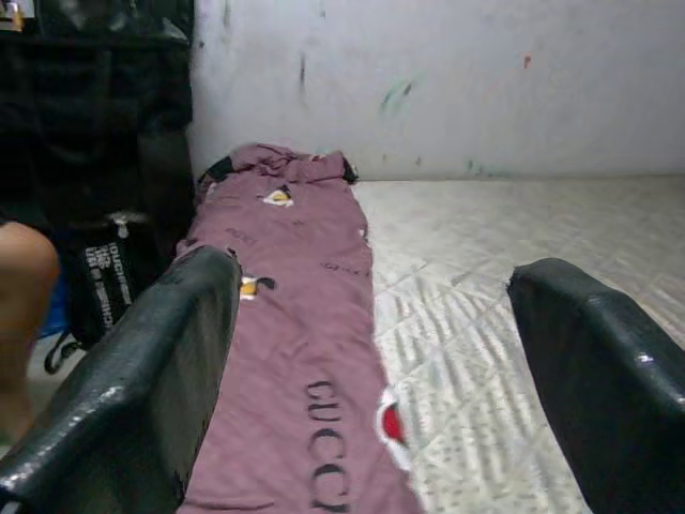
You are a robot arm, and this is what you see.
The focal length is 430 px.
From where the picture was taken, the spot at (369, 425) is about 523 mm away.
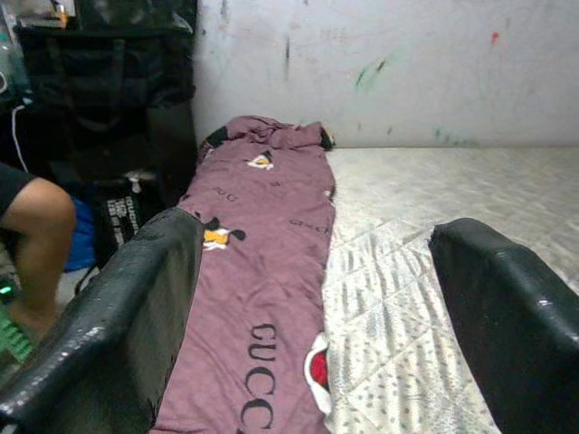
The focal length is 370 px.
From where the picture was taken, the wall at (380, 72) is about 1356 mm away.
